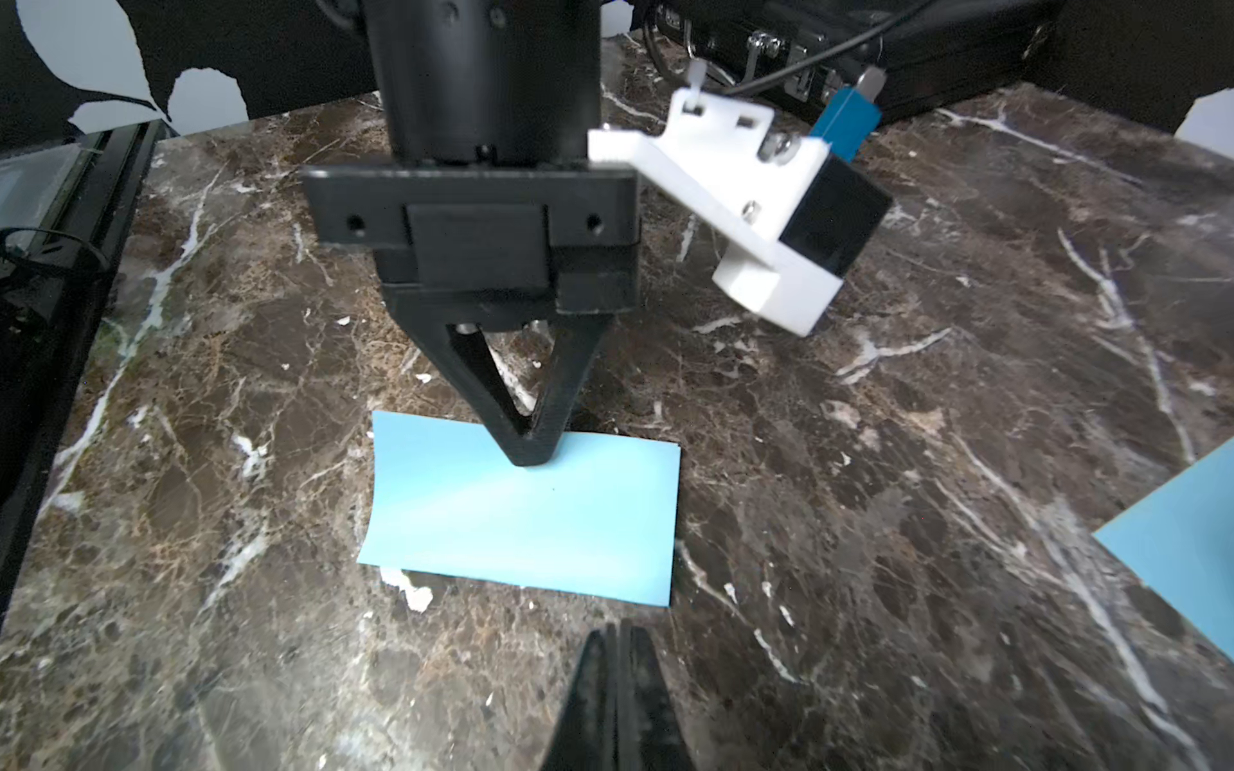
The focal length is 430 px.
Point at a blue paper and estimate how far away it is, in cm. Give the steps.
Pixel: (567, 525)
Edge pixels: (374, 493), (674, 524)
Size in the image = sqrt((674 - 374)^2 + (524 - 493)^2) = 302 px
Actual size ≈ 11.5 cm
Depth = focal length * actual size / size in the image = 430 * 11.5 / 302 = 16.4 cm
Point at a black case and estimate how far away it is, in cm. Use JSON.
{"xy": [957, 52], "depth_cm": 32.0}
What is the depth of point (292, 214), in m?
0.310
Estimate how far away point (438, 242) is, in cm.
8.5
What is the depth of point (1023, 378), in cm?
20.2
